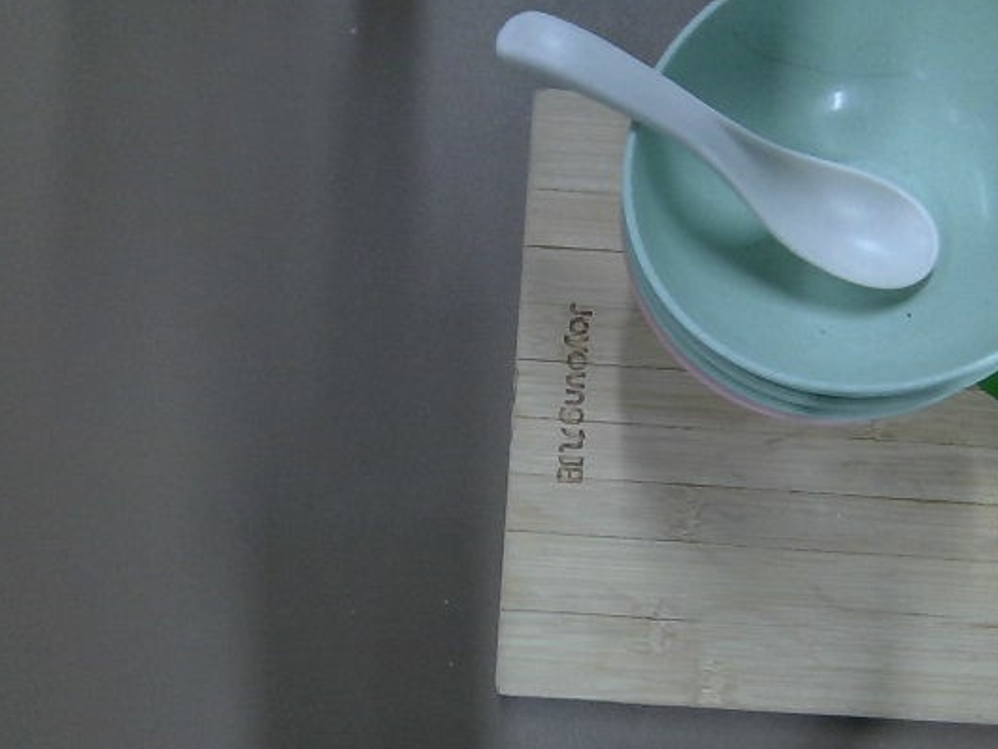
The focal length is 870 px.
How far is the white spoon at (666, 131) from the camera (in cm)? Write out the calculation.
Actual size ≈ 15.1 cm
Opposite edges: (497, 46), (932, 265)
Size in pixels = √((932 − 497)² + (265 − 46)²) = 487 px
Distance from the camera = focal length × actual size / size in pixels = 870 × 15.1 / 487 = 27.0 cm
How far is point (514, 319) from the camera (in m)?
0.356
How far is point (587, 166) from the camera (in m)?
0.348
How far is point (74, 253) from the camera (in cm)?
35.9
